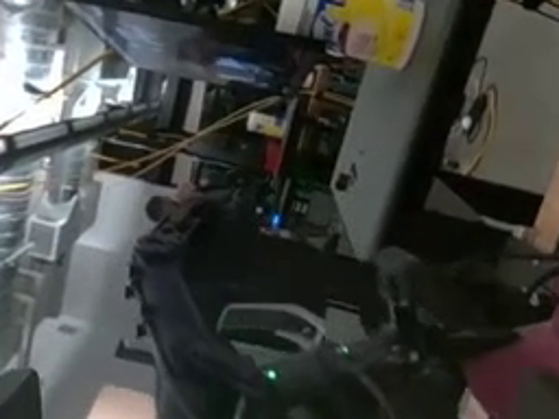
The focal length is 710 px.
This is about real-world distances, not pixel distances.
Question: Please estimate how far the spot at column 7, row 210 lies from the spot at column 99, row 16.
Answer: about 423.6 cm

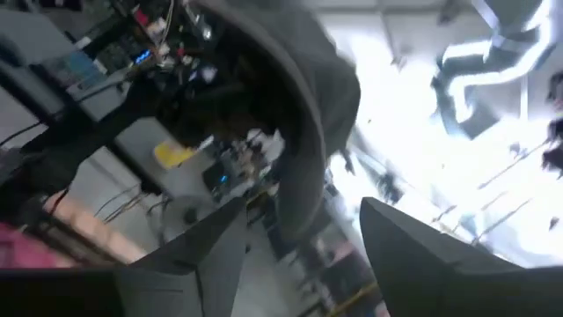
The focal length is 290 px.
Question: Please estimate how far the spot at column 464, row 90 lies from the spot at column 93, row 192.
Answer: about 321.5 cm

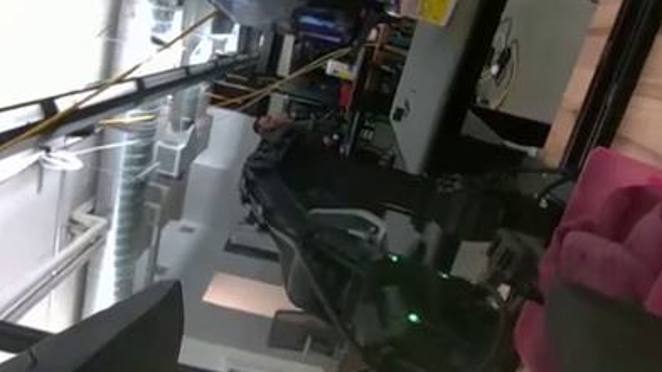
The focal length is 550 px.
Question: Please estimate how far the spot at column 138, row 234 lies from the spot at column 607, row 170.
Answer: about 513.5 cm

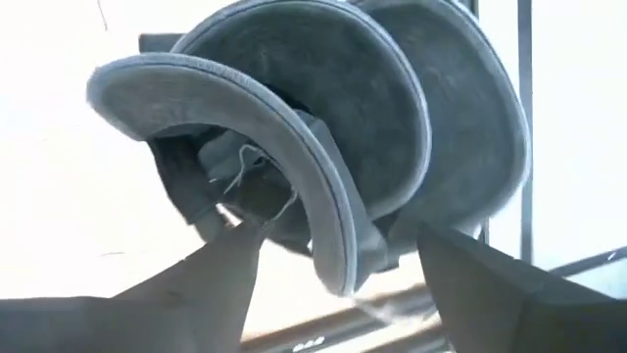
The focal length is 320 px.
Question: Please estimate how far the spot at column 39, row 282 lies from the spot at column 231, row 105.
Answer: about 24.2 cm

